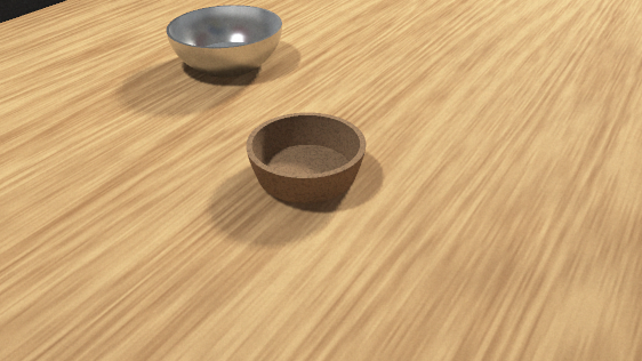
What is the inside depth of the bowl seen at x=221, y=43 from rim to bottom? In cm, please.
around 3.7 cm
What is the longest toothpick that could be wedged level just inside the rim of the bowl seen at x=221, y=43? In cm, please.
around 11.9 cm
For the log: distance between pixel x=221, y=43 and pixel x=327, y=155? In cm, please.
around 25.8 cm
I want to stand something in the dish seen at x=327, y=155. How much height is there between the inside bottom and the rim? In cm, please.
around 2.6 cm
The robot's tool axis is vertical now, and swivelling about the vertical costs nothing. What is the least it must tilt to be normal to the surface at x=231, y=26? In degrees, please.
around 59 deg
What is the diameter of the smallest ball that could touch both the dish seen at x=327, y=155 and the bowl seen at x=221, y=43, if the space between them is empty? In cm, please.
around 12.0 cm
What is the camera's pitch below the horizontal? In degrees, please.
around 37 deg
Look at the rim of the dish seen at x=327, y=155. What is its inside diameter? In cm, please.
around 8.6 cm
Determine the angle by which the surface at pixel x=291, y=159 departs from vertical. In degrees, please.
around 90 deg
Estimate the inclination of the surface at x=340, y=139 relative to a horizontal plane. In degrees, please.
around 75 deg
